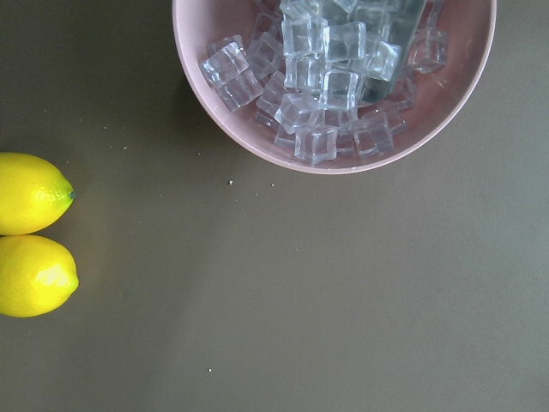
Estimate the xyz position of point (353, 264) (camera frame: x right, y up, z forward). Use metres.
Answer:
(0.072, -0.055, 0.365)

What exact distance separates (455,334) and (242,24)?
33.4 cm

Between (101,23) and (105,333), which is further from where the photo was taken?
(105,333)

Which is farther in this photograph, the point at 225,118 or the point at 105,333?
the point at 105,333

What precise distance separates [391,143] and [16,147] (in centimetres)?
32.8

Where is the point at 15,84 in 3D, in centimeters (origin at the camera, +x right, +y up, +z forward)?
(-23.4, 10.8, 35.5)

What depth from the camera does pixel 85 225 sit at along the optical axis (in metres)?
0.367

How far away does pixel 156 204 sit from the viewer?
0.364 m

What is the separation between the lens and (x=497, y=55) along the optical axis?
13.40 inches

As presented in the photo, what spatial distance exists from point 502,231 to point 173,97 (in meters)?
0.319

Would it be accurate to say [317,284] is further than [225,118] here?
Yes

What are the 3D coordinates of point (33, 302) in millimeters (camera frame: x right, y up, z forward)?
(-195, -79, 317)

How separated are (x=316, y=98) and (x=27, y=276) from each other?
0.264m

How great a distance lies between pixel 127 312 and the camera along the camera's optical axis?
1.228 feet

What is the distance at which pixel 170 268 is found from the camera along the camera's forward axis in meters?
0.369

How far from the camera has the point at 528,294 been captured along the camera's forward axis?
14.31 inches

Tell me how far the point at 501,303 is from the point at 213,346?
27.1cm

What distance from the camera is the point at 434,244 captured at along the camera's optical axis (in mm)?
361

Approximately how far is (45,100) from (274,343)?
0.305 metres

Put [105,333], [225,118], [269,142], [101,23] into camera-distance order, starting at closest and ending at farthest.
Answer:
[225,118] < [269,142] < [101,23] < [105,333]

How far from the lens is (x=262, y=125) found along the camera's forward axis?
0.315 metres

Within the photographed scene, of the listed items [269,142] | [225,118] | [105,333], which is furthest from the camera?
[105,333]

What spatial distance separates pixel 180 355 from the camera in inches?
14.86
